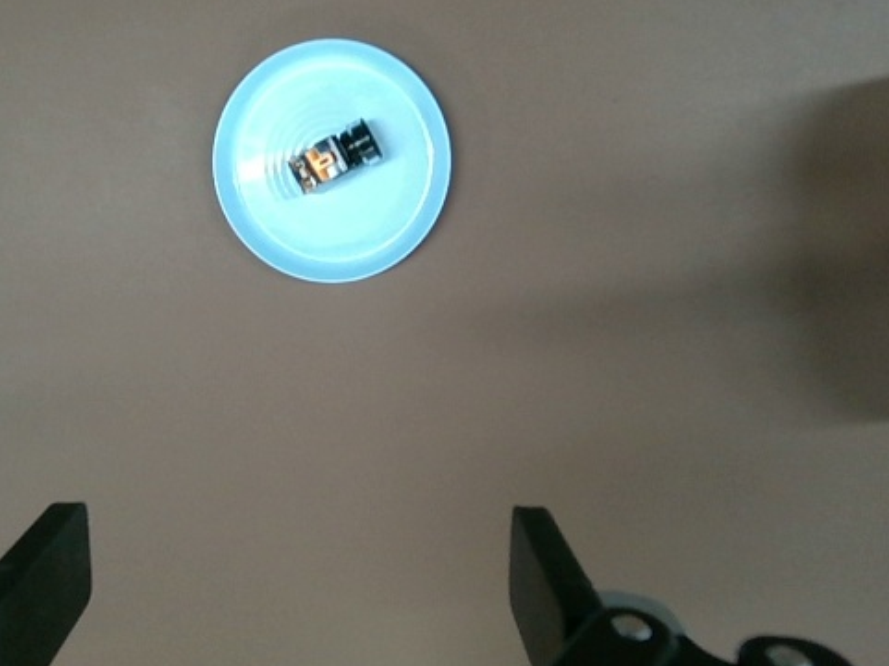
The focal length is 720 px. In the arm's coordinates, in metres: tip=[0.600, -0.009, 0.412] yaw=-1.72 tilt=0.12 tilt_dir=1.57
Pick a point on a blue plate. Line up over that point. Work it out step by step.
Blue plate: at (387, 221)
Spot straight below the gripper: (397, 295)
Error right in the image ≈ -0.007 m
Error up in the image ≈ 0.061 m
Image right, in the arm's axes = (cos(yaw), sin(yaw)) = (cos(-1.72), sin(-1.72)) = (-0.149, -0.989)
Image up, in the arm's axes = (-sin(yaw), cos(yaw)) = (0.989, -0.149)
Move = error right × image right + error up × image up = -0.007 × (-0.149, -0.989) + 0.061 × (0.989, -0.149) = (0.061, -0.002) m
Target = tip + move = (0.600, -0.009) + (0.061, -0.002) = (0.661, -0.011) m
Distance to move = √(0.061² + (-0.002)²) = 0.061 m
Lined up before moving (within 0.02 m)? 0.061 ≥ 0.02, so no
